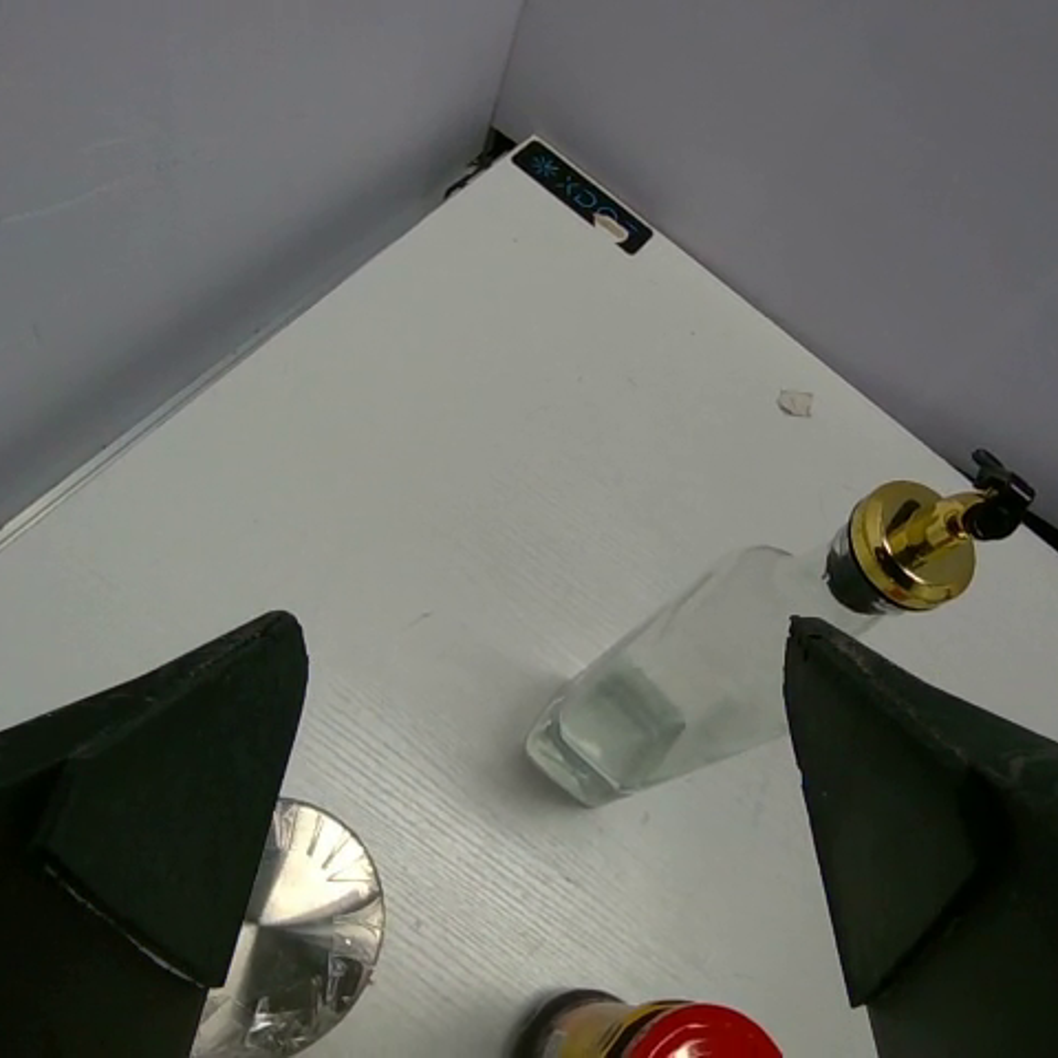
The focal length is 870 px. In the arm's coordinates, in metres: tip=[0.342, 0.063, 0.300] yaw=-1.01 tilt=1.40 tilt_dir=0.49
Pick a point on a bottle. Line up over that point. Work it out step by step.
Bottle: pixel (684, 695)
Going straight down, the gripper lands at: (326, 860)
Error right in the picture ≈ 0.101 m
Error up in the picture ≈ 0.042 m
Picture right, in the arm's axes = (cos(yaw), sin(yaw)) = (cos(-1.01), sin(-1.01)) = (0.532, -0.847)
Picture up, in the arm's axes = (-sin(yaw), cos(yaw)) = (0.847, 0.532)
Move = error right × picture right + error up × picture up = 0.101 × (0.532, -0.847) + 0.042 × (0.847, 0.532) = (0.089, -0.063) m
New position = tip + move = (0.342, 0.063) + (0.089, -0.063) = (0.431, 0.000) m
Distance to move = √(0.089² + (-0.063)²) = 0.109 m
Lined up before the move (within 0.02 m)? 0.109 ≥ 0.02, so no
